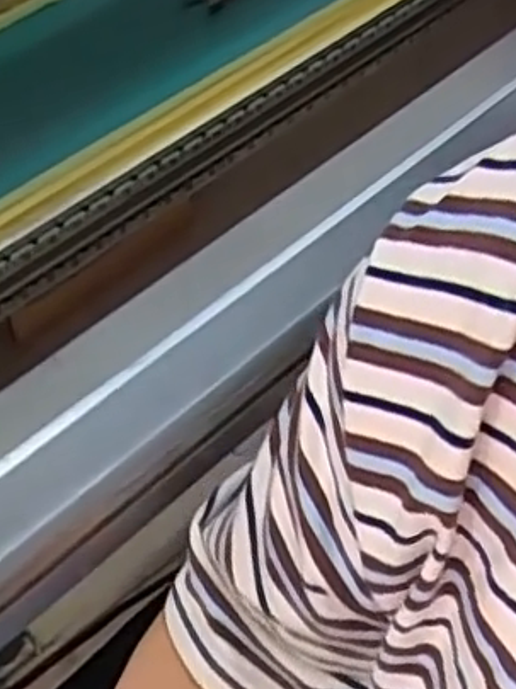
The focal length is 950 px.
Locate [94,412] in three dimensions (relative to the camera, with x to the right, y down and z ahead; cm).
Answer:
(-7.6, 3.1, 43.6)

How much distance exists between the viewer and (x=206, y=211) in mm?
653

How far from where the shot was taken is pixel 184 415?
44.2 centimetres

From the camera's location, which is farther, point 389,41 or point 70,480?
point 389,41

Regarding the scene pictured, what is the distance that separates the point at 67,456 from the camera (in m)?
0.422

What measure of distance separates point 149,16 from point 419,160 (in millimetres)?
231

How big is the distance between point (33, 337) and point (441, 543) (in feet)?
1.242

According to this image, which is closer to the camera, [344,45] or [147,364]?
[147,364]

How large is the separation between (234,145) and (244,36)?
75mm

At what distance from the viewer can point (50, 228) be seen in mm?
520

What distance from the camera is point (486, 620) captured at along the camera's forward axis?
27.1 centimetres

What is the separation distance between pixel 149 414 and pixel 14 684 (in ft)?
0.519

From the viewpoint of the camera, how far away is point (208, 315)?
0.474m

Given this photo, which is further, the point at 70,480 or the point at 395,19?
the point at 395,19

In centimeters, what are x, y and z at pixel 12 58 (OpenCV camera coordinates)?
(-16.4, -19.2, 60.8)

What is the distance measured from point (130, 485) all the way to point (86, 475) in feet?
0.079

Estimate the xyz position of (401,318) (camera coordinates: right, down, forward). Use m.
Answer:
(0.041, -0.008, 0.281)

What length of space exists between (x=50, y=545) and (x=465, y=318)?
0.743ft

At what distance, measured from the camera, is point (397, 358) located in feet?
0.919

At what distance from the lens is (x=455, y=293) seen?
26.7 centimetres

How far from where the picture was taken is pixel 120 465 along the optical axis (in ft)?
1.388
